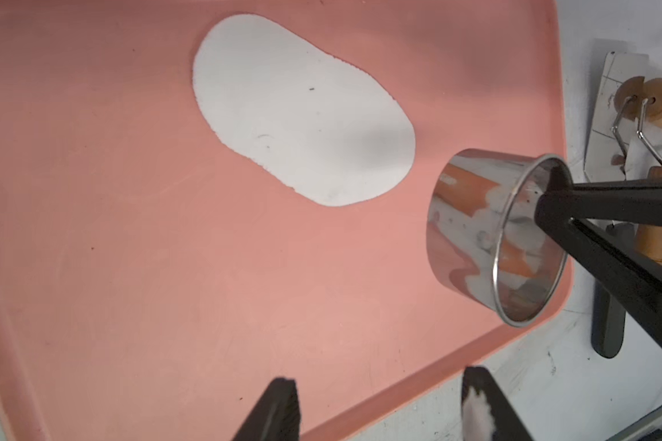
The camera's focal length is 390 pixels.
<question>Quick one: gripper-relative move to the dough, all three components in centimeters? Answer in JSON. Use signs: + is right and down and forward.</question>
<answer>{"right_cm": -3.7, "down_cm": -1.6, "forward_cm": 15.8}</answer>
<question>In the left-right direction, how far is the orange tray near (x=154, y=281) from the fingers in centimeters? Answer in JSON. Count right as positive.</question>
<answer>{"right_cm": -10.7}</answer>
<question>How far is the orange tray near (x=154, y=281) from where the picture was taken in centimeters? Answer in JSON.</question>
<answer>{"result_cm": 20.6}</answer>
